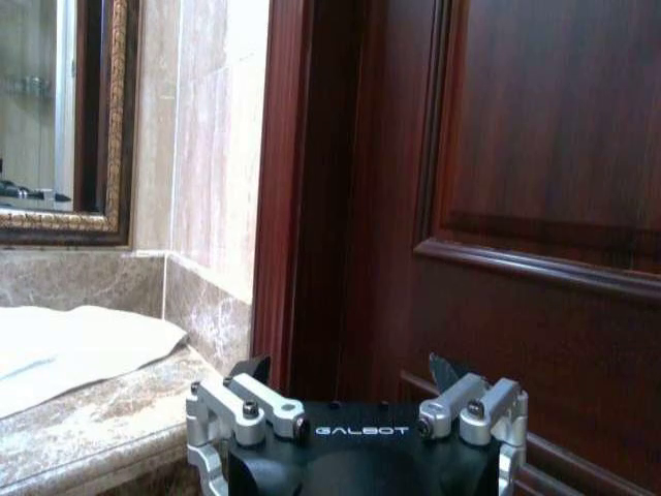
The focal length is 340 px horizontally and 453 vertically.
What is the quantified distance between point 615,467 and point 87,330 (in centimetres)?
72.6

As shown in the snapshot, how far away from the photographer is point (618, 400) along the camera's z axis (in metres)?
0.294

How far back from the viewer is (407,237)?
44.6 centimetres

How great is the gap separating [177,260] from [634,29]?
742 millimetres

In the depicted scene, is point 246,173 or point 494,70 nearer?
point 494,70

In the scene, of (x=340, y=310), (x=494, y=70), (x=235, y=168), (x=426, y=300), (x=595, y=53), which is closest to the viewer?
(x=595, y=53)

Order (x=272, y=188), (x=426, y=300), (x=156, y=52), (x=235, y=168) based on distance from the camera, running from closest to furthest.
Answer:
(x=426, y=300) → (x=272, y=188) → (x=235, y=168) → (x=156, y=52)

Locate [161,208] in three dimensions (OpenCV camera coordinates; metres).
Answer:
(-0.388, -0.075, 0.754)

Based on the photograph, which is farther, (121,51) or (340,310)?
(121,51)

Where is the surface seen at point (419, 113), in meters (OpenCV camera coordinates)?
(0.112, -0.136, 0.434)

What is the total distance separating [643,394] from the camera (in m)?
0.282

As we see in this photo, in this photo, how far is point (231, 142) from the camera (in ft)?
1.907

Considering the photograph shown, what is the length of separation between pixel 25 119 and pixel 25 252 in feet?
6.969

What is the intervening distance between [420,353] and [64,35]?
7.004 feet

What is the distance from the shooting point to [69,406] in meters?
0.446

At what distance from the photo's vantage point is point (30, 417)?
0.416 meters

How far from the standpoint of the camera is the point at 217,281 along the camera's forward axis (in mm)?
584

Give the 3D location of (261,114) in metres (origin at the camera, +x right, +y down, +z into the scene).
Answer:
(-0.111, -0.161, 0.519)

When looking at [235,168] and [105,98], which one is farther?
[105,98]

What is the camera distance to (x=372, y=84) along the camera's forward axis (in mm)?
488

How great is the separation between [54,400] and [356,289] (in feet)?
1.414

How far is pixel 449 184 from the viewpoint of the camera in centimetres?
40.7

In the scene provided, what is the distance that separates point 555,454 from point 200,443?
1.116 ft
